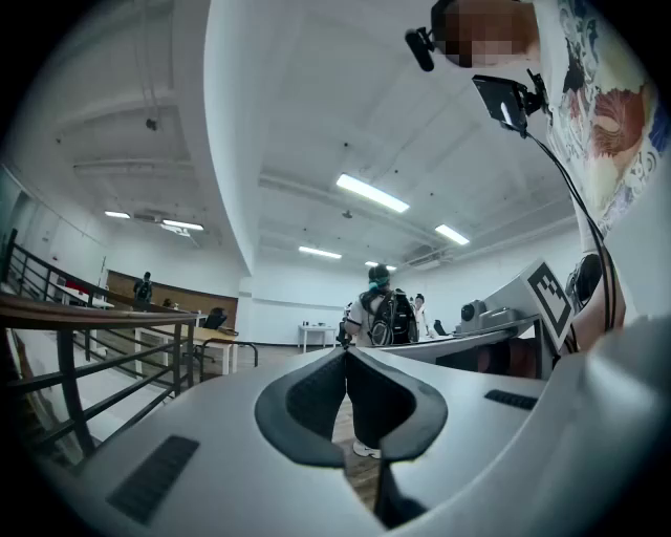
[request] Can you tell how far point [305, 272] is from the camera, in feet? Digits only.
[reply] 18.1
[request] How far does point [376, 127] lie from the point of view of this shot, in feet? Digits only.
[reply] 6.2
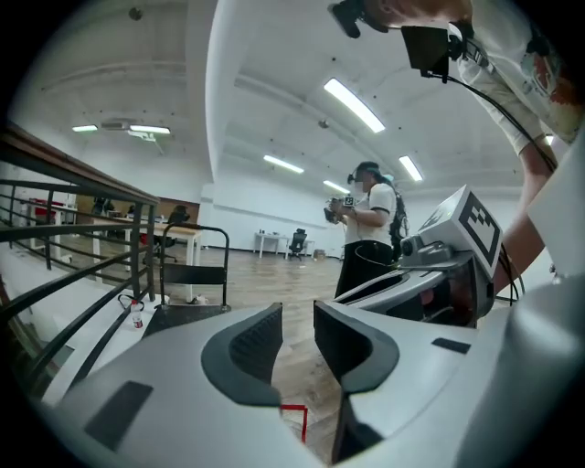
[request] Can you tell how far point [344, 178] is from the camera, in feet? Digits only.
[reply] 16.7
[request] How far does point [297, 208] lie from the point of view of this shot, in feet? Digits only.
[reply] 18.6
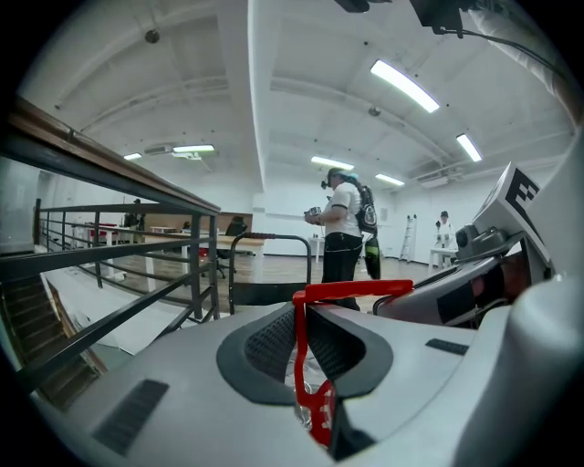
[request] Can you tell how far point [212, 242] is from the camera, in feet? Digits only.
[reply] 2.9
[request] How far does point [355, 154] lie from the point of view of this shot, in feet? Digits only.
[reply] 12.3
